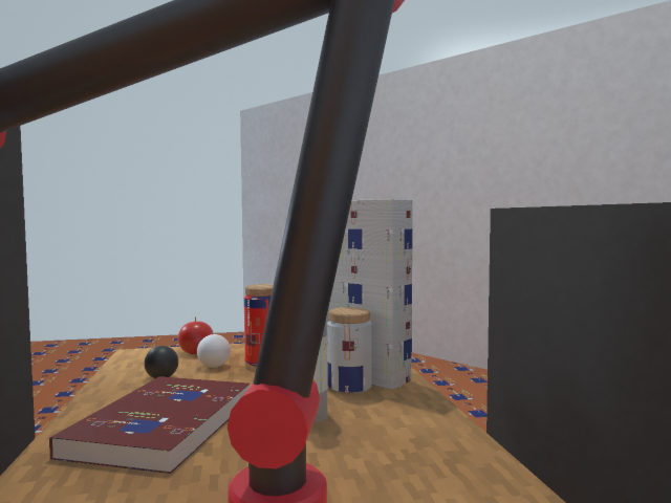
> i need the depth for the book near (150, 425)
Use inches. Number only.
24.0
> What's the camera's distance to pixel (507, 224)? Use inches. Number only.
44.5
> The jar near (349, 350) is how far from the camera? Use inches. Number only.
30.5
